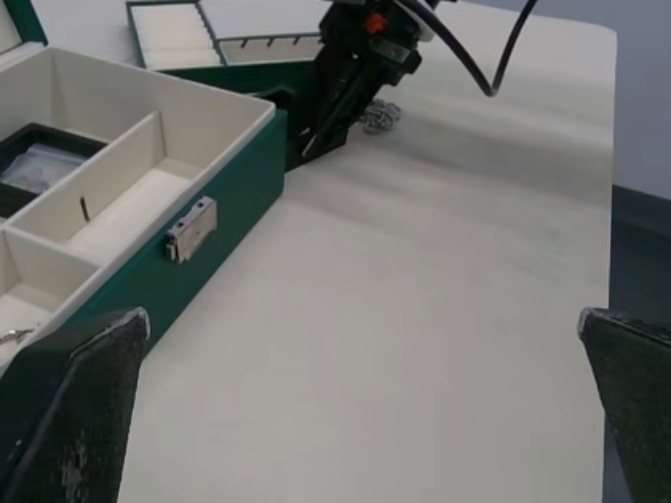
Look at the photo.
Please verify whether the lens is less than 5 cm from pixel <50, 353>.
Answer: no
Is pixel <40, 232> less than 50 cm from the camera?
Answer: yes
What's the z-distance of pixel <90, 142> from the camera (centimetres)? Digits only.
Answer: 37.3
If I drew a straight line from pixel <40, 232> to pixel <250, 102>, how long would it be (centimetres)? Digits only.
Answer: 13.3
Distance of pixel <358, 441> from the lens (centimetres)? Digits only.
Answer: 26.4
